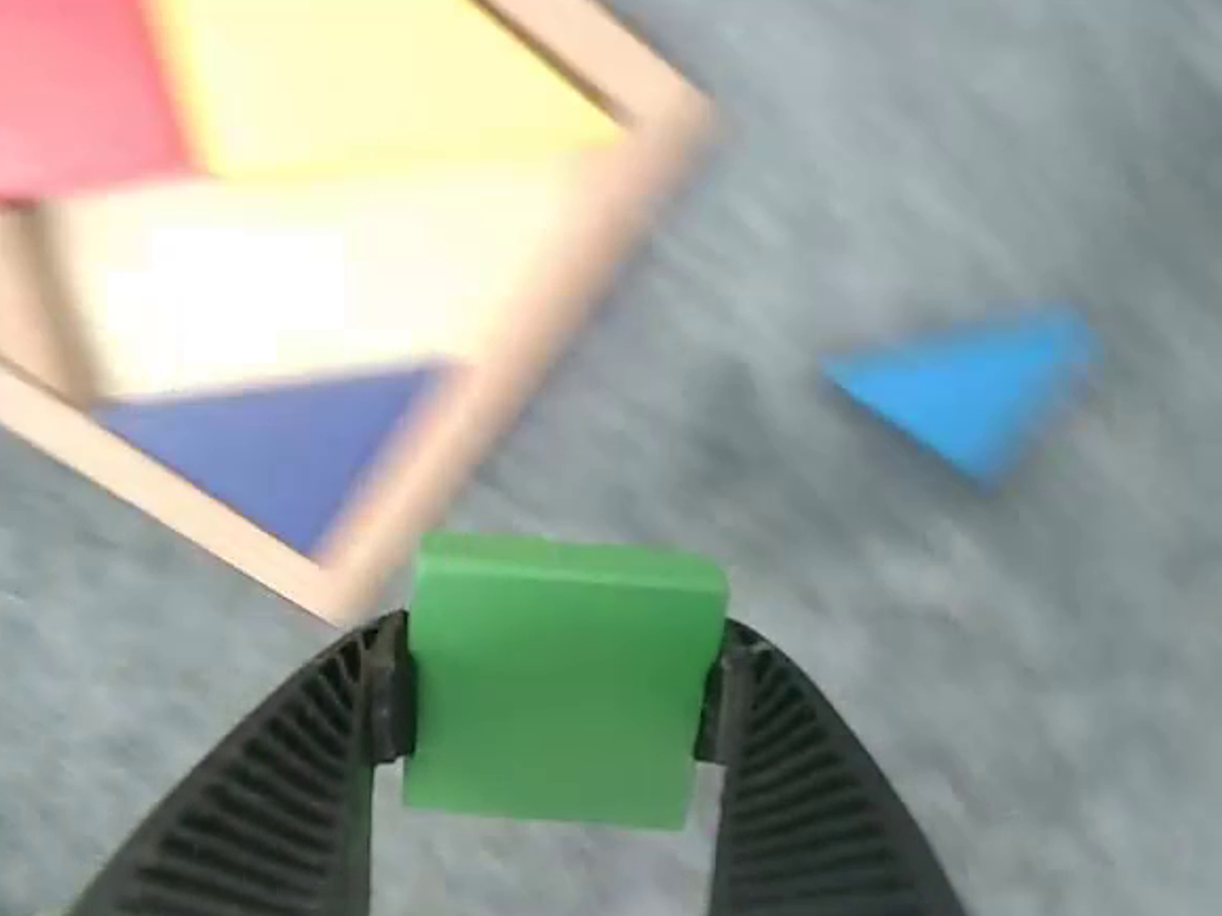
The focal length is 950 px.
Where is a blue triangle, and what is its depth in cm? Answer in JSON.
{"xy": [967, 391], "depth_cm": 18.4}
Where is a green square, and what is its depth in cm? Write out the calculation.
Position in the image: (554, 674)
Endpoints: (418, 667), (699, 694)
Apparent size = √((699 - 418)² + (694 - 667)²) = 282 px
Physical size ≈ 3.7 cm
Depth = focal length · physical size / apparent size = 950 · 3.7 / 282 = 12.5 cm
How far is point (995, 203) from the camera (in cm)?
18.0
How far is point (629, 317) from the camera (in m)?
0.185
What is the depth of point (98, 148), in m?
0.163
